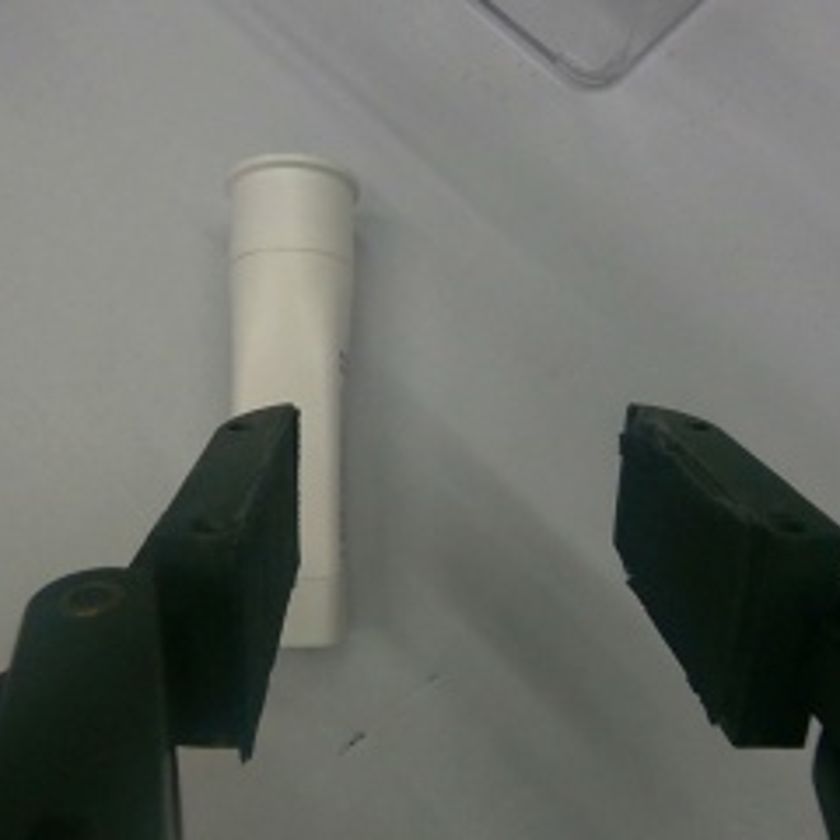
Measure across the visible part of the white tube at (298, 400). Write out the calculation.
True size ≈ 2.1 cm
Opposite edges: (232, 400), (341, 400)
Size in the image = 341 − 232 = 109 px
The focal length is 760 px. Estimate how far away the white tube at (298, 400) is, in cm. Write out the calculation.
Depth = focal length × true size / size in the image = 760 × 2.1 / 109 = 14.6 cm
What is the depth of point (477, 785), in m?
0.144
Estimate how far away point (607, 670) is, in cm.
14.6
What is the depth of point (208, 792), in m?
0.147
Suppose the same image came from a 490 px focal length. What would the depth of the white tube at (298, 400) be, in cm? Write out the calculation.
Depth = focal length × true size / size in the image = 490 × 2.1 / 109 = 9.4 cm
